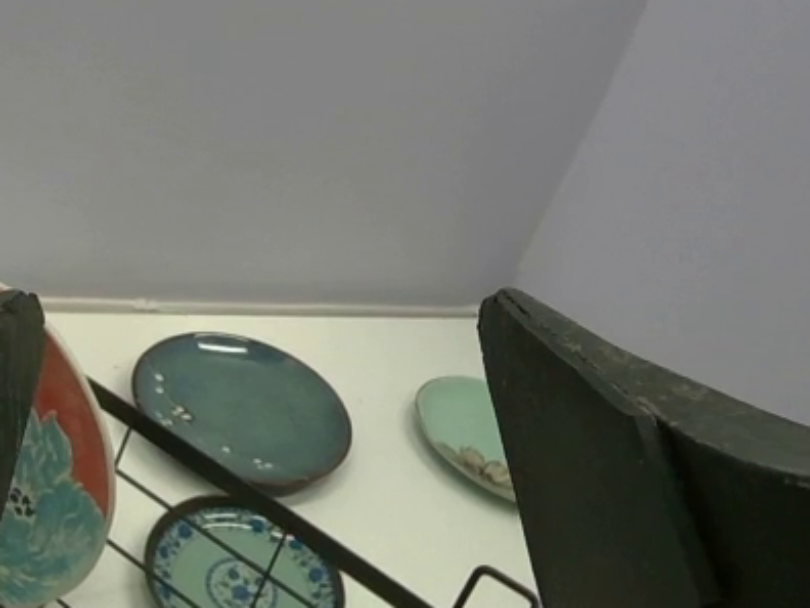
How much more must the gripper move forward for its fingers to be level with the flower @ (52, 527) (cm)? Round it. 6
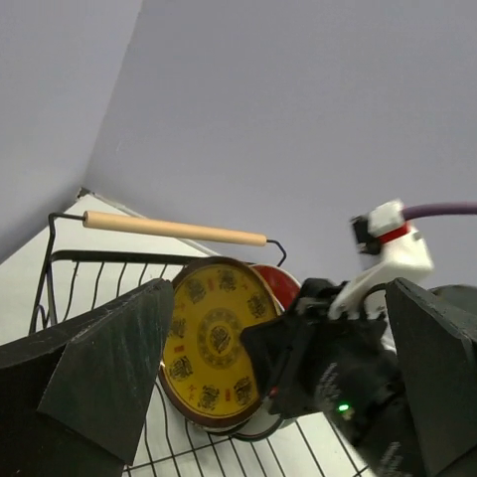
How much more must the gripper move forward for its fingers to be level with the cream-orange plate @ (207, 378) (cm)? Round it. 7
